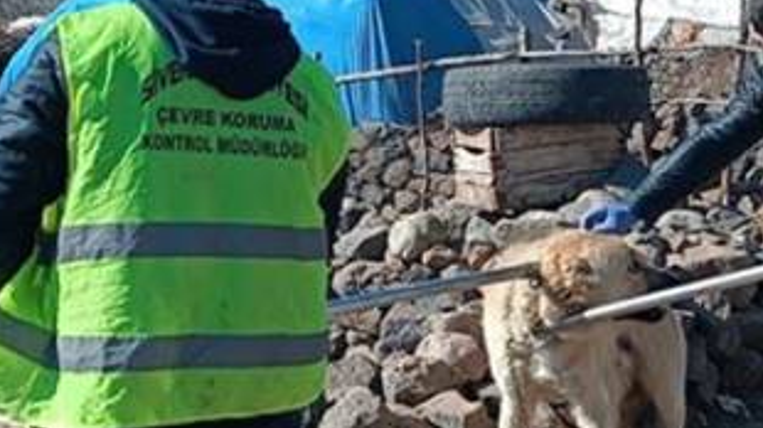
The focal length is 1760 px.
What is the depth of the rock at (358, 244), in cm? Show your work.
Opposite edges: (334, 244), (388, 241)
Physical size ≈ 27.3 cm
Size in the image = √((388 - 334)² + (244 - 241)²) = 54 px
Depth = focal length × physical size / size in the image = 1760 × 27.3 / 54 = 889.8 cm
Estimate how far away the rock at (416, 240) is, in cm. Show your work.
Opposite edges: (387, 235), (447, 235)
Physical size ≈ 28.1 cm
Size in the image = 447 - 387 = 60 px
Depth = focal length × physical size / size in the image = 1760 × 28.1 / 60 = 824.3 cm
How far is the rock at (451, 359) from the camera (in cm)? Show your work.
Opposite edges: (414, 356), (485, 356)
Physical size ≈ 24.0 cm
Size in the image = 485 - 414 = 71 px
Depth = focal length × physical size / size in the image = 1760 × 24.0 / 71 = 594.9 cm
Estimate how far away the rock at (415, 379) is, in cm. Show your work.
Opposite edges: (380, 377), (458, 383)
Physical size ≈ 26.1 cm
Size in the image = √((458 - 380)² + (383 - 377)²) = 78 px
Depth = focal length × physical size / size in the image = 1760 × 26.1 / 78 = 588.9 cm
